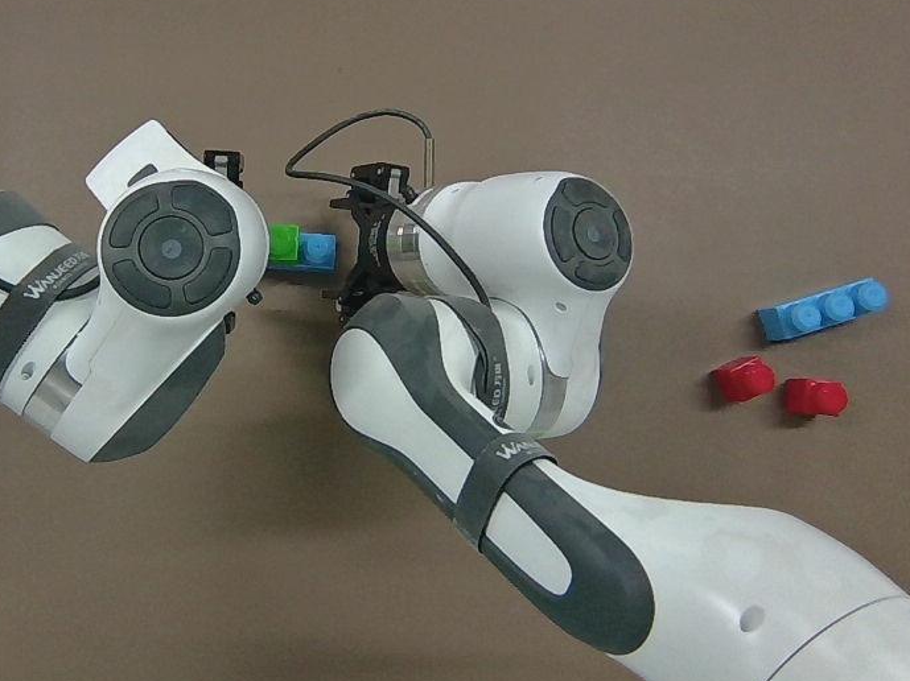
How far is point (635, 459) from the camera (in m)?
0.841
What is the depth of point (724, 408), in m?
0.841
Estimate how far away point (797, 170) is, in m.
0.872
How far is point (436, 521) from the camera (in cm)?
83.2
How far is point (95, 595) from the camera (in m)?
0.819
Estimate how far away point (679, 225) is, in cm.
86.0
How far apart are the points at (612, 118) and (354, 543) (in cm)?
47.3
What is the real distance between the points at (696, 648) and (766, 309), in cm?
52.3
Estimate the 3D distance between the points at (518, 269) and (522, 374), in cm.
6.4
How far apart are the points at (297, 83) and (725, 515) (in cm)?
58.1
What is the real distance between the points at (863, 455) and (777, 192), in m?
0.258
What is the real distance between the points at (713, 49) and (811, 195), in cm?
16.9
